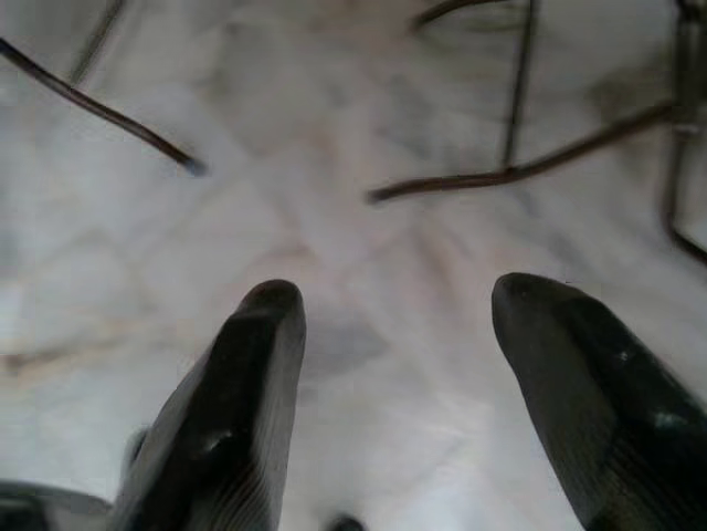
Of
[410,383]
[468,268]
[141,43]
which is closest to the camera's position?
[410,383]

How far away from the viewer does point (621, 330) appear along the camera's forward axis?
68mm

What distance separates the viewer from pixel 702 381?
74.8 cm

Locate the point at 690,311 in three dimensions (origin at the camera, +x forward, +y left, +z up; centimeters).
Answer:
(77.5, -59.2, -7.9)

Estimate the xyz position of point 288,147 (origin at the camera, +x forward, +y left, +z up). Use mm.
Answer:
(833, 120, 220)

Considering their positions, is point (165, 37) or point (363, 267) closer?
point (363, 267)

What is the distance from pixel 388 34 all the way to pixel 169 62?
445 millimetres

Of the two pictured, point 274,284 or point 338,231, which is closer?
point 274,284

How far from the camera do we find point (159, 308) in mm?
764

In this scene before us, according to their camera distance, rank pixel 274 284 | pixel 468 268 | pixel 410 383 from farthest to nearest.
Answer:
pixel 468 268 > pixel 410 383 > pixel 274 284

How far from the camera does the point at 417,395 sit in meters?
0.680

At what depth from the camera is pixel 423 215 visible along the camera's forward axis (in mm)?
798

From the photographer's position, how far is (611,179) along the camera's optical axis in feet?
2.667

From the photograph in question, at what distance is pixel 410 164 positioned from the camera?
2.690ft

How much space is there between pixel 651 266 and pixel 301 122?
689mm

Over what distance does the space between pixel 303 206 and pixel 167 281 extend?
27.1 centimetres

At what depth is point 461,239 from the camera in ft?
2.588

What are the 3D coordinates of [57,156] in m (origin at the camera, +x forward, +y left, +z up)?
(0.836, 0.557, 0.206)

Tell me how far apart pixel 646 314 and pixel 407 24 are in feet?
2.352

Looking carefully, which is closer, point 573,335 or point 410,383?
point 573,335

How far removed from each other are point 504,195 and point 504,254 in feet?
0.364

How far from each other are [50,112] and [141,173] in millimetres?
236

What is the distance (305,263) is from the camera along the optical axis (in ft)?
2.562
